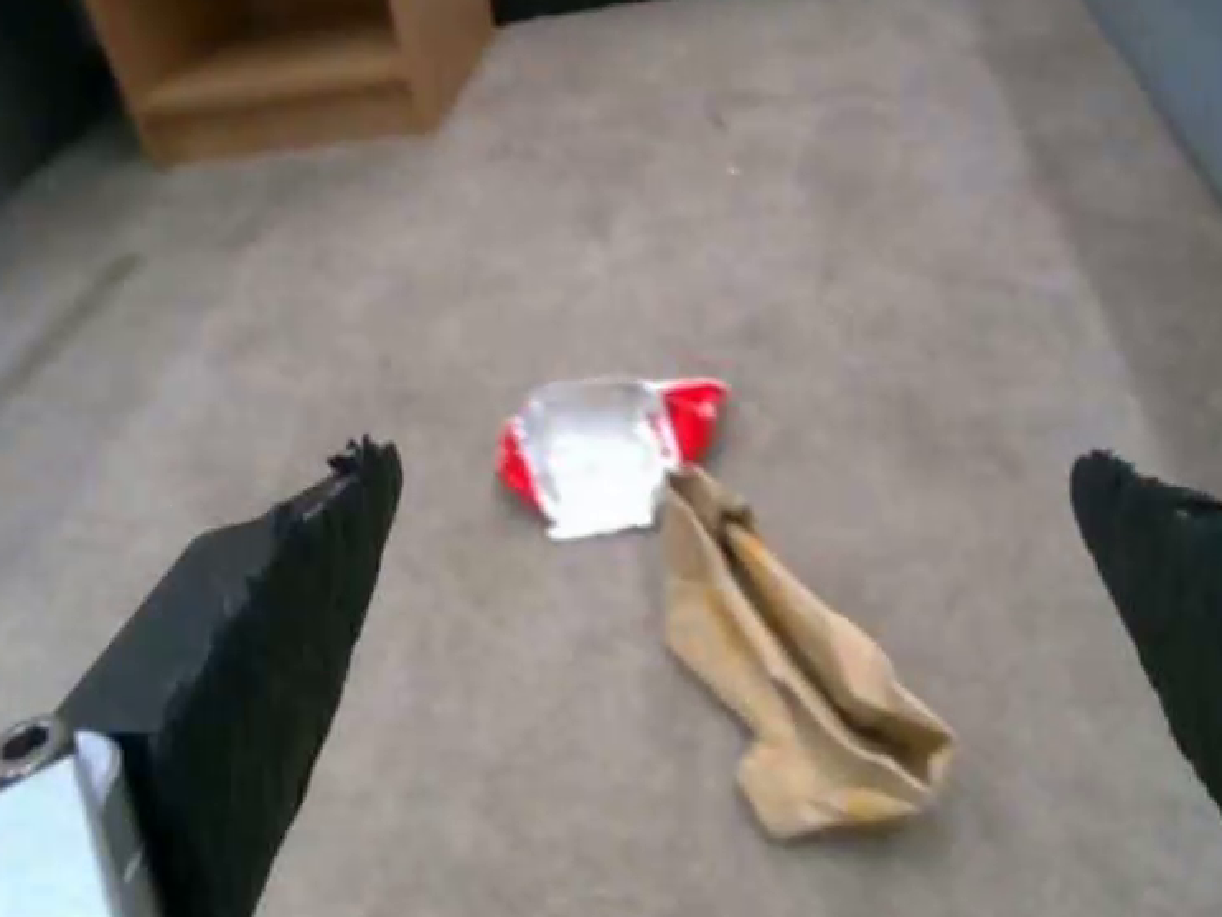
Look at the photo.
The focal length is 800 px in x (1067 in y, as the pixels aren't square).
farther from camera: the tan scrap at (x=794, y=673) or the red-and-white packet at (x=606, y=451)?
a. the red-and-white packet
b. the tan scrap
a

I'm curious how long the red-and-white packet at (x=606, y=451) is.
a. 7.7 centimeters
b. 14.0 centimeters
b

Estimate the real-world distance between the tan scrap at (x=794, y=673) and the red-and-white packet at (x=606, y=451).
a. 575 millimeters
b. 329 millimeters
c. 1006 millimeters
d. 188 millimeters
d

